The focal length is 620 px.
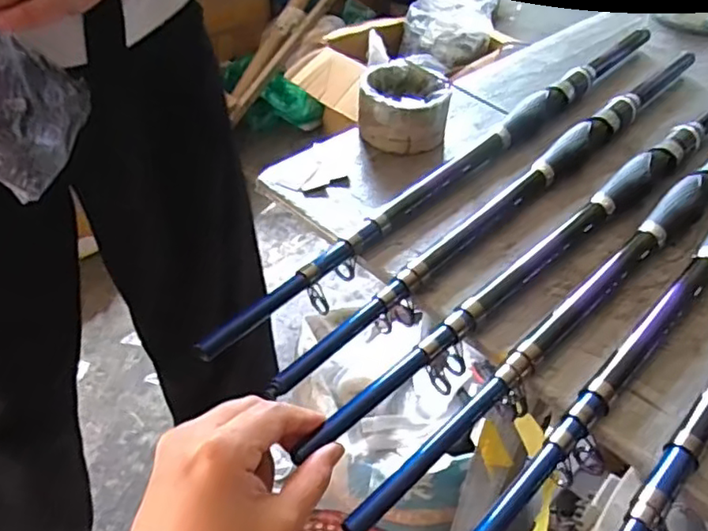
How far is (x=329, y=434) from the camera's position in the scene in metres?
0.338

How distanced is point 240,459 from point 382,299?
0.152 m

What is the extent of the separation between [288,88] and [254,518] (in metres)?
1.832

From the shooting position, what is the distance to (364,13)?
6.964 ft

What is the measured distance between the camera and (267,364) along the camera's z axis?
3.548ft

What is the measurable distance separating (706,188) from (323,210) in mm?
323

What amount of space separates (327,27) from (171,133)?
1516 mm

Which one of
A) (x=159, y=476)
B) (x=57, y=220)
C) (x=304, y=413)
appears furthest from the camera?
(x=57, y=220)

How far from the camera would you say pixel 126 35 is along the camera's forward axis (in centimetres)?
54.5

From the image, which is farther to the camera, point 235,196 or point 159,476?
point 235,196

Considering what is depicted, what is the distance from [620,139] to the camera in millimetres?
595

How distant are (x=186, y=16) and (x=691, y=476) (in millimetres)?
571

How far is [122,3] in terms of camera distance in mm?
543

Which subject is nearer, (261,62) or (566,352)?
(566,352)

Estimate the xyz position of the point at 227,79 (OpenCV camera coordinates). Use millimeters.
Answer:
(-411, -608, 2050)

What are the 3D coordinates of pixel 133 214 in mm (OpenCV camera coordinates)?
(-252, -58, 727)

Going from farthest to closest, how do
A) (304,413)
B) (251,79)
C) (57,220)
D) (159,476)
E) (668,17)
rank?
(251,79), (668,17), (57,220), (304,413), (159,476)

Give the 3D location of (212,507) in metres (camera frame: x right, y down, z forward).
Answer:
(-0.062, 0.107, 0.278)

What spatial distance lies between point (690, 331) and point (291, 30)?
186.4 centimetres

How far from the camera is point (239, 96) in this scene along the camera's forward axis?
1.899 metres

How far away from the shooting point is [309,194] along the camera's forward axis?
50.9 cm

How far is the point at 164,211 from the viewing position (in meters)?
0.744

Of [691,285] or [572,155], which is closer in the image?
[691,285]
